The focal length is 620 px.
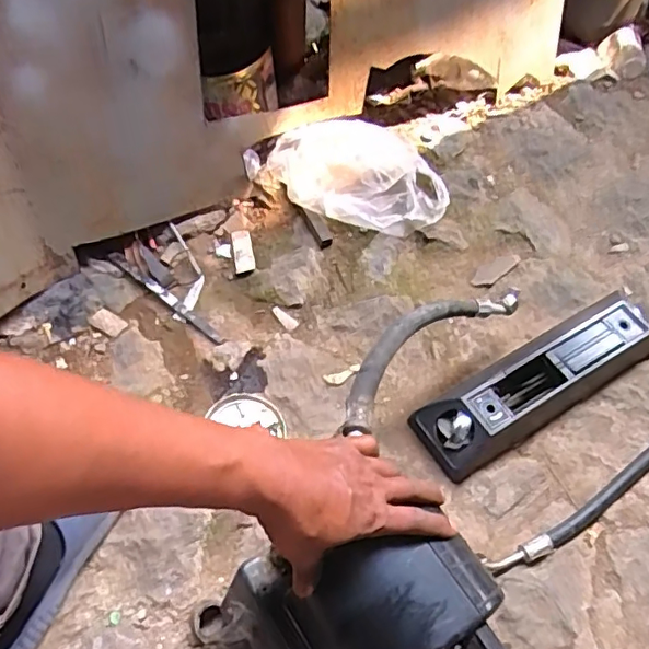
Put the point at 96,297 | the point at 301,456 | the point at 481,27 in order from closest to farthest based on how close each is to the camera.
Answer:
the point at 301,456 < the point at 96,297 < the point at 481,27

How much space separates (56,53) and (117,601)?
1.997 ft

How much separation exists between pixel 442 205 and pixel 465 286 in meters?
0.151

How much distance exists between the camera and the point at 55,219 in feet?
2.691

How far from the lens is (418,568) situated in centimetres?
45.8

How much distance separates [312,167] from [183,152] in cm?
19.6

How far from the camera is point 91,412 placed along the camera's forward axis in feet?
1.003

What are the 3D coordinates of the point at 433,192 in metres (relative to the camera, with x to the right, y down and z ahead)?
(0.178, -0.215, 1.015)

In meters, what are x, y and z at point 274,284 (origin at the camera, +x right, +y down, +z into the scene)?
(-0.074, -0.059, 0.905)

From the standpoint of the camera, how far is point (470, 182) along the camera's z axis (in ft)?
3.455

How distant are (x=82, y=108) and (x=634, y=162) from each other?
0.901 m

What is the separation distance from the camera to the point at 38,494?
29.0 cm

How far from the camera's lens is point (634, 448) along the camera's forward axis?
83.0 cm

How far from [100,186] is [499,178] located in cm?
64.1

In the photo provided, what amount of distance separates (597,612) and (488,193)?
0.642 m

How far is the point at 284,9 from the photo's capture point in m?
1.056

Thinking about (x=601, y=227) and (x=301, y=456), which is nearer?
(x=301, y=456)

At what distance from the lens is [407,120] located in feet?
3.733

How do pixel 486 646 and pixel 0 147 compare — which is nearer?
pixel 486 646

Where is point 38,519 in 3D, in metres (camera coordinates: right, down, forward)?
(-0.146, 0.099, 0.313)

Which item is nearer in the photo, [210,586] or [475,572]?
[475,572]

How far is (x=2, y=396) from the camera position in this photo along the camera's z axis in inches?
10.83

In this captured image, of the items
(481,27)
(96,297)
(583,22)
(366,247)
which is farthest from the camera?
(583,22)
